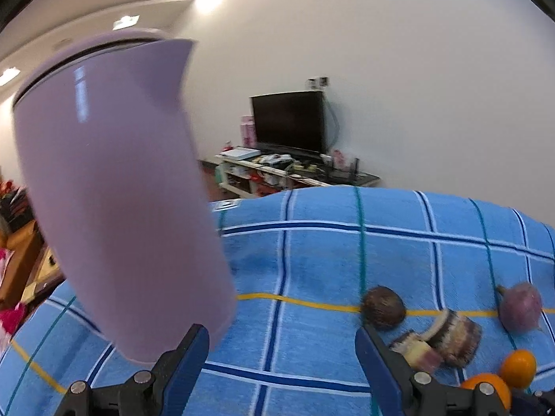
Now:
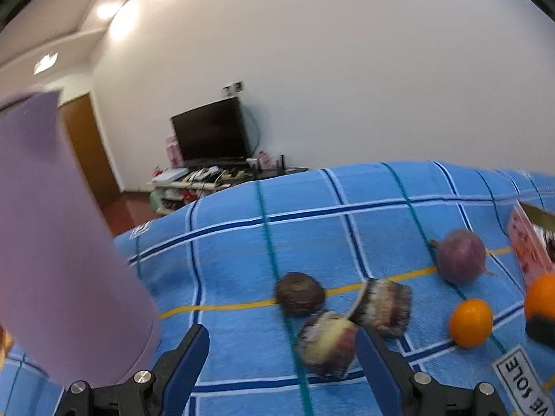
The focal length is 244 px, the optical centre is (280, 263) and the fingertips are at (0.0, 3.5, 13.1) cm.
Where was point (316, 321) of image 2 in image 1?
[404, 339]
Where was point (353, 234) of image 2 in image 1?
[436, 262]
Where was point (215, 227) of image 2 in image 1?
[311, 222]
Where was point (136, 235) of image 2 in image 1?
[221, 209]
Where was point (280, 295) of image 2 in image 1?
[368, 306]
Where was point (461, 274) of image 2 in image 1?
[518, 325]
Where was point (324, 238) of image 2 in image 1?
[411, 259]
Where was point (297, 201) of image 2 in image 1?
[392, 217]
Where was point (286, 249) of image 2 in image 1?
[375, 261]
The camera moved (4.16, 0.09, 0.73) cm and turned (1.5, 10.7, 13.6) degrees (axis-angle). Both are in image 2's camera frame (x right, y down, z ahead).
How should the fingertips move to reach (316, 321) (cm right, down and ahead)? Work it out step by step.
Same point in image 1: (404, 339)
Lens distortion: too large to triangulate
Depth by eye ≈ 14.4 cm
Right of the camera = (x - centre x) * depth / focal length = (316 - 280) * 14.4 / 244 = 2.1 cm
Down from the camera = (y - centre y) * depth / focal length = (321 - 263) * 14.4 / 244 = 3.4 cm
From the fingertips = (right, down, depth) - fingertips = (2.1, 3.4, 14.4) - (0.0, 3.5, 13.1) = (2.1, -0.1, 1.3) cm
Would the fingertips close on that exact spot? maybe
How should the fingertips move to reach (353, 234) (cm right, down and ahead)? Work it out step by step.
Same point in image 1: (436, 262)
Lens distortion: too large to triangulate
Depth by eye ≈ 22.6 cm
Right of the camera ≈ 6.9 cm
Down from the camera ≈ -2.8 cm
From the fingertips = (right, down, depth) - fingertips = (6.9, -2.8, 22.6) - (0.0, 3.5, 13.1) = (6.9, -6.3, 9.5) cm
Would the fingertips close on that exact spot? no
